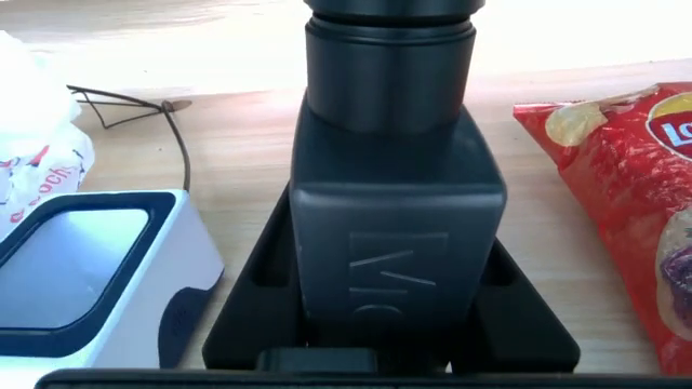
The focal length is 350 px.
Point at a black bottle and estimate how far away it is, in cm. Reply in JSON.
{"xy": [400, 192], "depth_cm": 5.7}
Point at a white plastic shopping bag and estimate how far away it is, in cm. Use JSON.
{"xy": [47, 149], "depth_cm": 30.5}
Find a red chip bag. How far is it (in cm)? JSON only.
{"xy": [616, 141], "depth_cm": 19.9}
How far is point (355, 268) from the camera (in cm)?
6.6
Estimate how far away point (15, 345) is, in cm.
13.4
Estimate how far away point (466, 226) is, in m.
0.060
